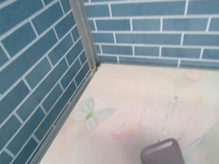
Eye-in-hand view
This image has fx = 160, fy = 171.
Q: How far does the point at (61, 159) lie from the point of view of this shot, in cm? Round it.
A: Depth: 36 cm.
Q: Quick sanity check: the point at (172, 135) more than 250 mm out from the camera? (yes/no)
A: yes
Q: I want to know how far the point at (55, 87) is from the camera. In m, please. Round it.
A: About 0.49 m from the camera.
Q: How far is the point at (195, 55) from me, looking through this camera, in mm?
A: It's 512 mm away.
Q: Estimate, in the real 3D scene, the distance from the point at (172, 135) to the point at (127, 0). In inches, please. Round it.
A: roughly 15 in
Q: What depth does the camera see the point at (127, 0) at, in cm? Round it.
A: Close to 50 cm.
